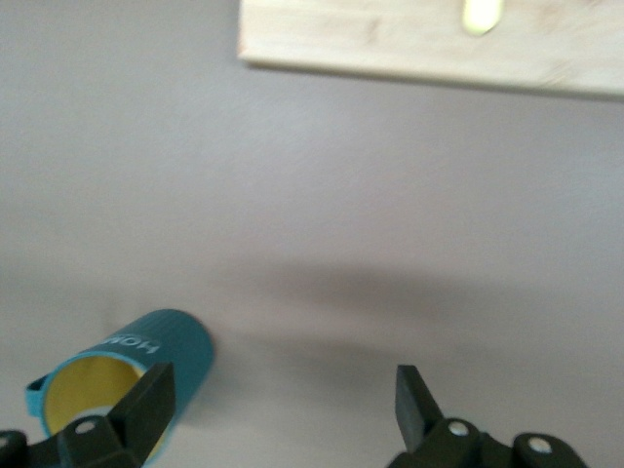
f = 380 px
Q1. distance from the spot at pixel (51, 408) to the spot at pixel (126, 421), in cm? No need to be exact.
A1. About 17 cm.

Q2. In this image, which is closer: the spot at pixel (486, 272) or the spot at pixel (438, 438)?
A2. The spot at pixel (438, 438).

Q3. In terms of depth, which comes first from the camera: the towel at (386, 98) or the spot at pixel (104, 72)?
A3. I can't find the towel in this picture.

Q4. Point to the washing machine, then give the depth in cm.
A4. I don't see a washing machine.

